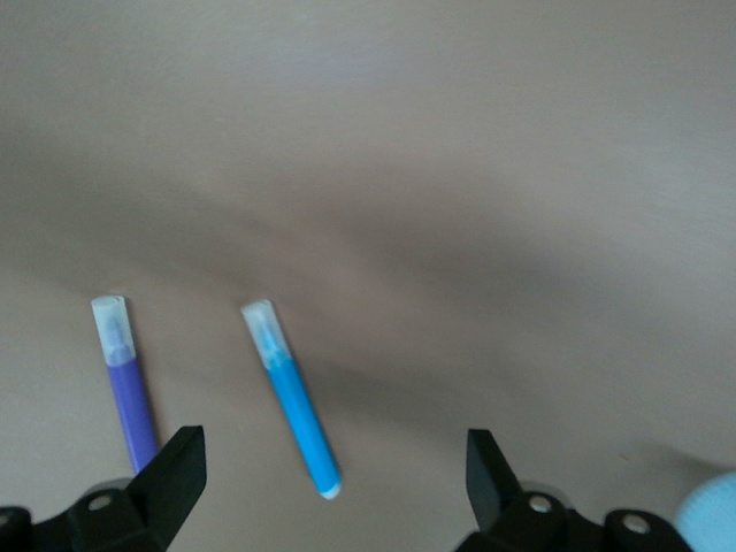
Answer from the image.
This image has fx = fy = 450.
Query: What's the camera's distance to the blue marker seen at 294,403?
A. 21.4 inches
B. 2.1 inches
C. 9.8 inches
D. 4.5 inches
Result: C
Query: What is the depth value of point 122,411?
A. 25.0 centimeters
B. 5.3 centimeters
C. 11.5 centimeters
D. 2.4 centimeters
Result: A
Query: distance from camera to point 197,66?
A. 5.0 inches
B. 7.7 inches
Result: B
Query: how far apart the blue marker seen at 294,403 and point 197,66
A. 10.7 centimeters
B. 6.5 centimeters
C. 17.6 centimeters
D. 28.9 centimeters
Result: C
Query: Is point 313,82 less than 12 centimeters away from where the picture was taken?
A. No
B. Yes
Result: A
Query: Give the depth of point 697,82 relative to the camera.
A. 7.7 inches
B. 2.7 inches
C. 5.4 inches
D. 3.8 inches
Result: A
